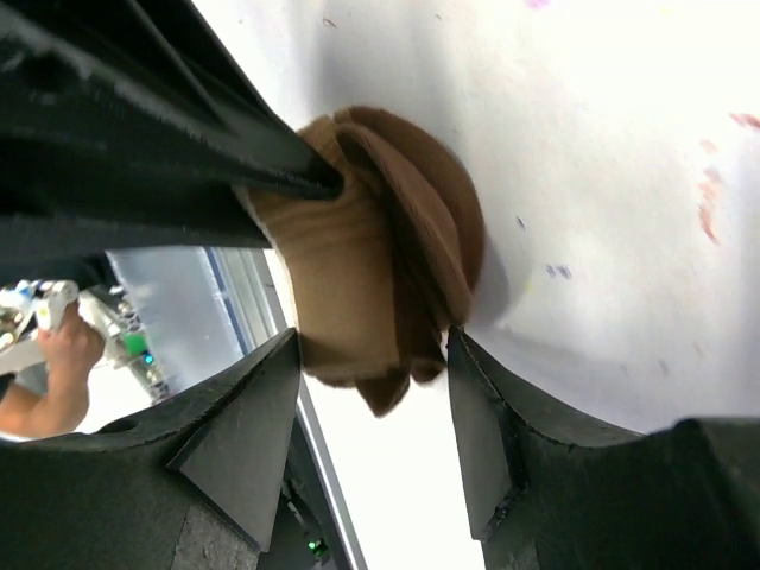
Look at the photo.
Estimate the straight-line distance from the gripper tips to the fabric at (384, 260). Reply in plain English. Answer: The Euclidean distance from the gripper fingertips to the fabric at (384, 260) is 3 cm.
